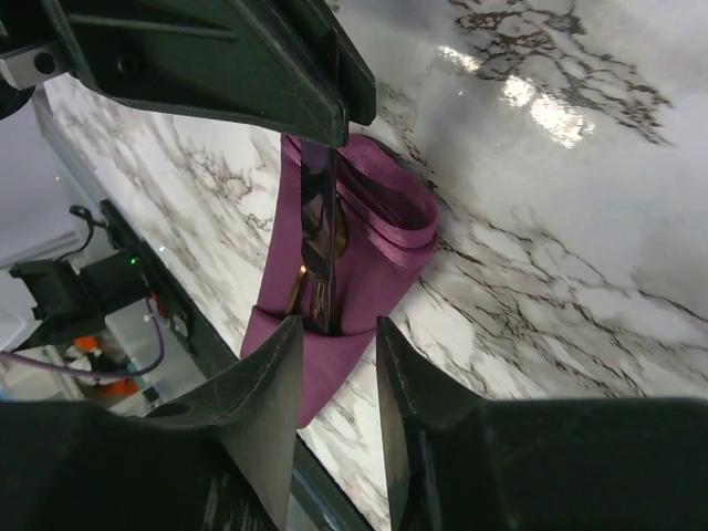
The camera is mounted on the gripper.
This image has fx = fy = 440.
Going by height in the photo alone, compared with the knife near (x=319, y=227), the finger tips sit lower.
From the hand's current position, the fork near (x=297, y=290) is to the left.
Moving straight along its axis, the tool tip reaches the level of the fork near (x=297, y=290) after 7.6cm.
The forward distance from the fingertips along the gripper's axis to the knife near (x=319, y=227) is 3.7cm.
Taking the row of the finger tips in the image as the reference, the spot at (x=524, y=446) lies below it.
